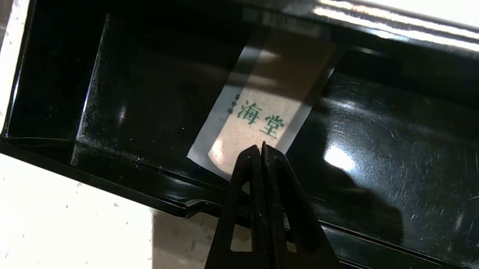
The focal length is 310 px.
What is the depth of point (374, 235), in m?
0.147
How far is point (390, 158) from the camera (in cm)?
14.1
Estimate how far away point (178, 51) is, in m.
0.144
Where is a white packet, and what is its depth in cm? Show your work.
Position in the image: (265, 100)
Edges: (226, 83), (302, 123)
Size in pixels = sqrt((302 - 226)**2 + (123 - 83)**2) = 86 px
Actual size ~ 3.6 cm
Depth = focal length * actual size / size in pixels = 310 * 3.6 / 86 = 13.0 cm
